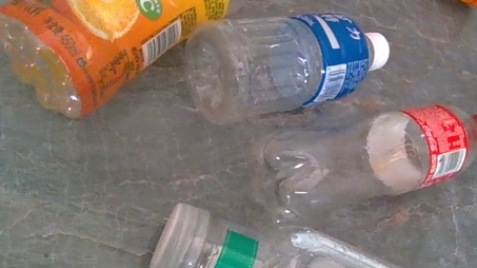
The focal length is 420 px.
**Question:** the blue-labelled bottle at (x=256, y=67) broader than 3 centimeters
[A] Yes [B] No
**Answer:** A

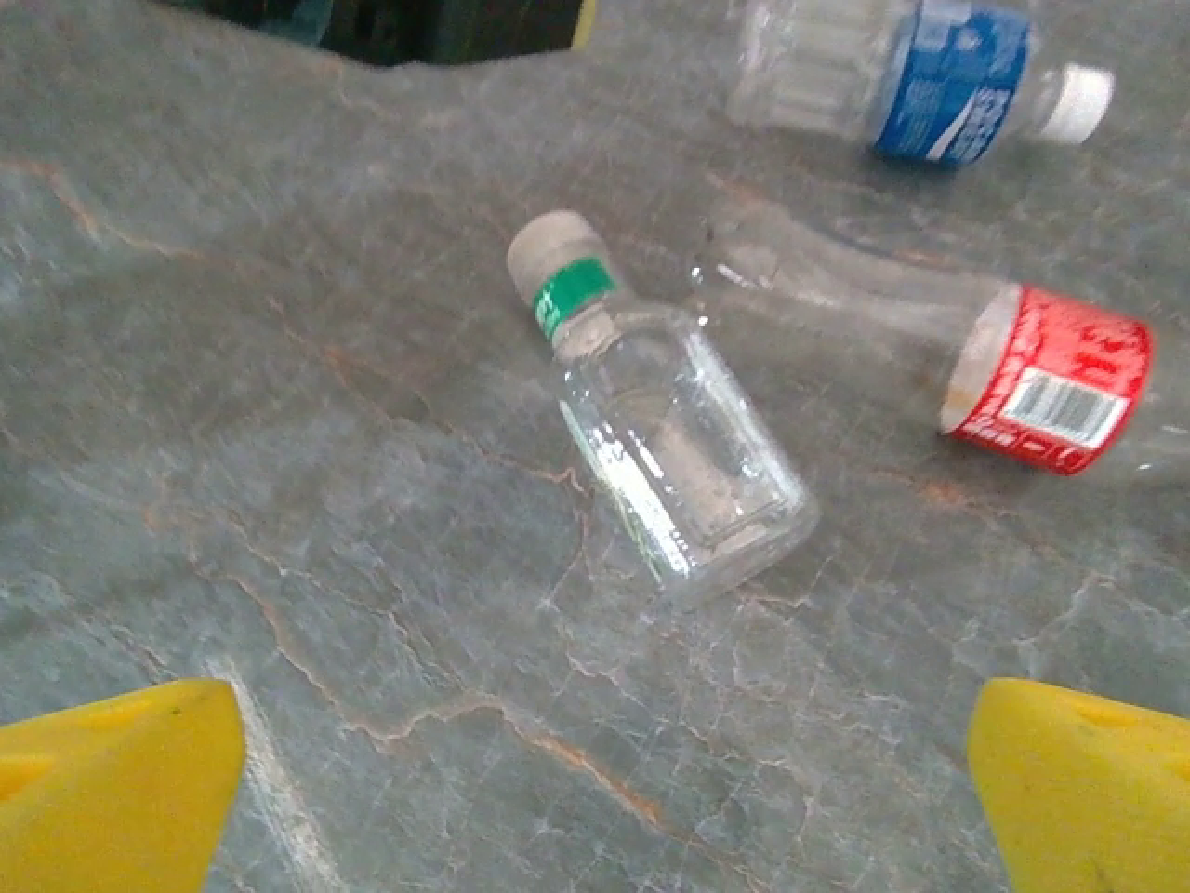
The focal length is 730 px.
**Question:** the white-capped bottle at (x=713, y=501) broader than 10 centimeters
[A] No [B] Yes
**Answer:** A

